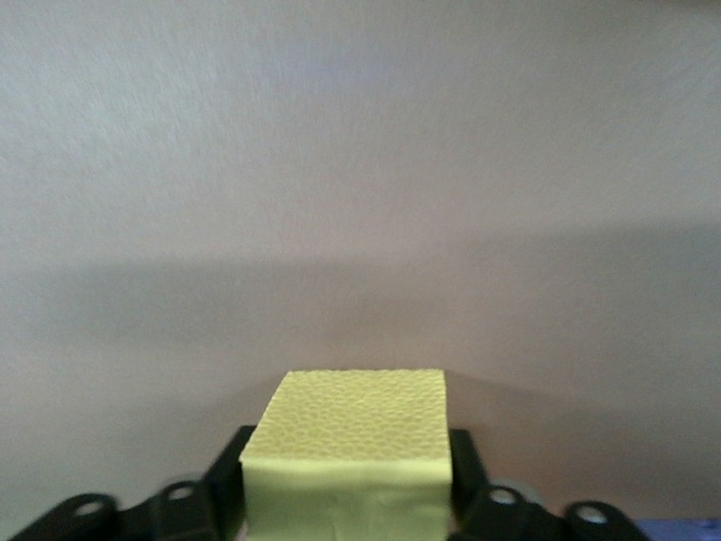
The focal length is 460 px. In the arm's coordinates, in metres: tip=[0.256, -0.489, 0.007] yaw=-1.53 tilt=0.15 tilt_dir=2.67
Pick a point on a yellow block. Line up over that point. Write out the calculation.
Yellow block: pixel (346, 456)
Where the gripper would land: (354, 463)
Offset right in the picture ~ 0.004 m
Offset up in the picture ~ 0.024 m
Picture right, in the arm's axes = (cos(yaw), sin(yaw)) = (cos(-1.53), sin(-1.53)) = (0.041, -0.999)
Picture up, in the arm's axes = (-sin(yaw), cos(yaw)) = (0.999, 0.041)
Move = offset right * picture right + offset up * picture up = 0.004 * (0.041, -0.999) + 0.024 * (0.999, 0.041) = (0.024, -0.003) m
Goal = tip + move = (0.256, -0.489) + (0.024, -0.003) = (0.280, -0.492) m
Distance to move = sqrt(0.024**2 + (-0.003)**2) = 0.024 m
Lined up already (within 0.02 m)? 0.024 >= 0.02, so no
